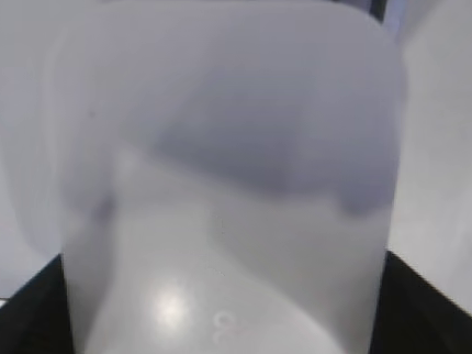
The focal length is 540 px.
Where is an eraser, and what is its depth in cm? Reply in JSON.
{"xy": [225, 223], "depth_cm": 10.1}
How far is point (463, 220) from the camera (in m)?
0.188
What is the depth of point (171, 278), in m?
0.104
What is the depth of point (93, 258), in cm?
10.2
